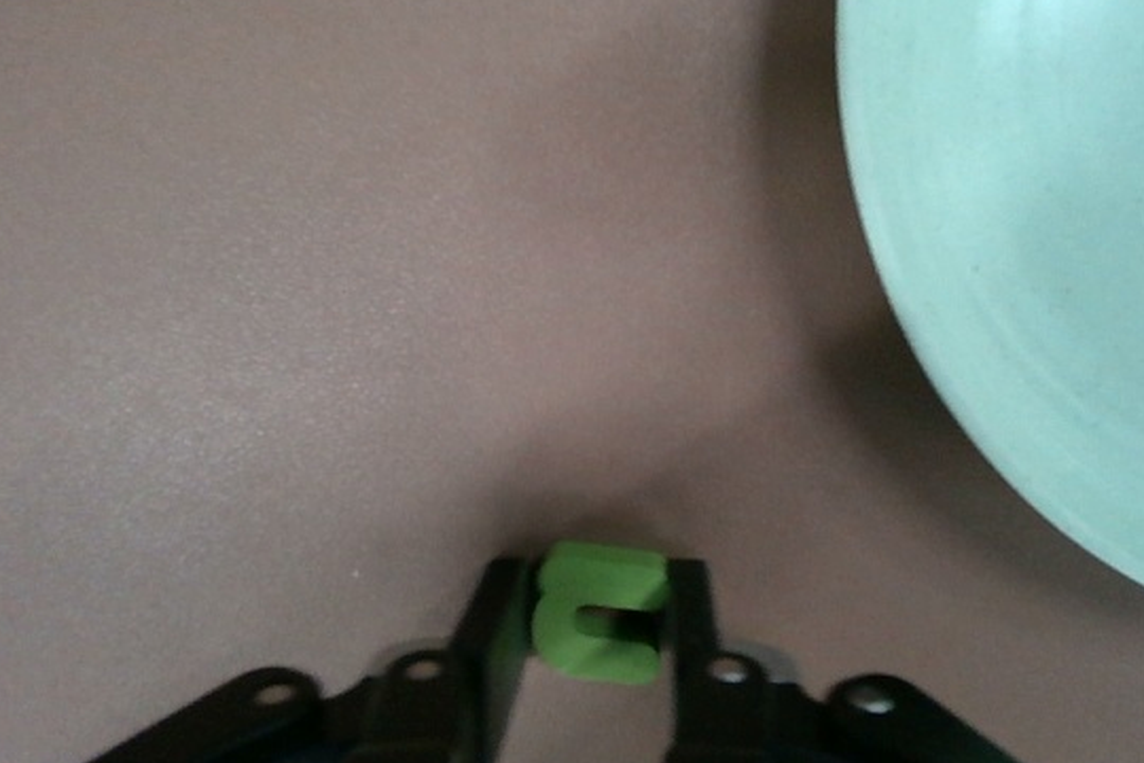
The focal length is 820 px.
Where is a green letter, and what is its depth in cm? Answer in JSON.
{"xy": [583, 645], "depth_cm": 14.6}
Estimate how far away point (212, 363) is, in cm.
15.0
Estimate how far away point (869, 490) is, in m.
0.15
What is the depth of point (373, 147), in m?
0.14
